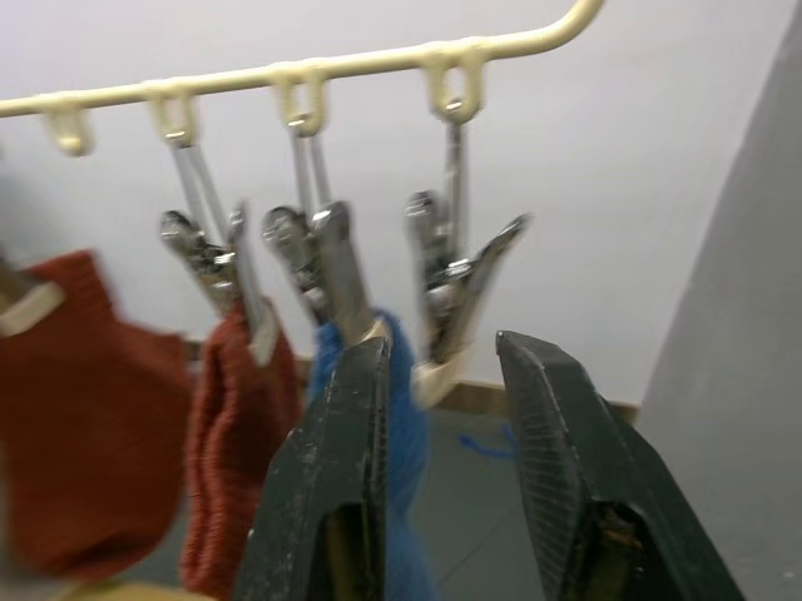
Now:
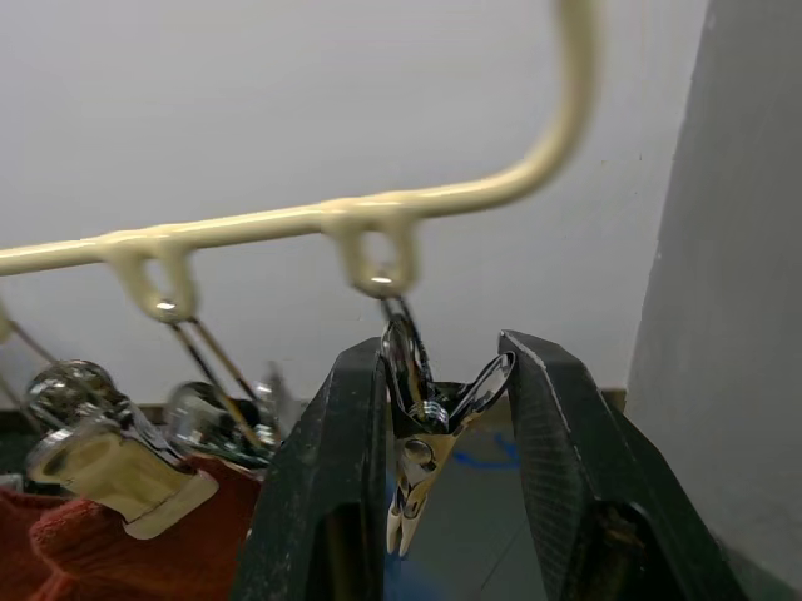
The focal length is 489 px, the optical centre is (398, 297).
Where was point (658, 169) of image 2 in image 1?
[701, 194]
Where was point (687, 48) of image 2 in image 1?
[750, 78]
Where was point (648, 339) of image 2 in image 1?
[663, 360]
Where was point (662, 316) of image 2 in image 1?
[680, 338]
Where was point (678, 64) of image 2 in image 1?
[739, 93]
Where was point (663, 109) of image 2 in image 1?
[716, 136]
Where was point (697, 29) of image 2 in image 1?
[763, 61]
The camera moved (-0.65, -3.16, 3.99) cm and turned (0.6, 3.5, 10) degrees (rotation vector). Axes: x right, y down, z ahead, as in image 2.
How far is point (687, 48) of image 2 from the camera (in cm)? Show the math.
Same point in image 1: (750, 78)
Lens distortion: too large to triangulate
Estimated depth: about 64.6 cm
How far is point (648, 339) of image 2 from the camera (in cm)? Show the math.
Same point in image 1: (663, 360)
Lens distortion: small
Corrected for the turn = (663, 360) rotated by (-0.6, -3.5, -10) degrees = (633, 320)
Disparity in y = 320 - 339 = -19 px
Pixels from centre = 320 - 297 = 23 px
Depth = (focal length * move down - pixels from centre * move ahead) / disparity = (489 * (-3.16) - 23 * 3.99) / (-19) = (-1545.24 - 91.77) / (-19) = -1637.01 / (-19) = 86.2 cm
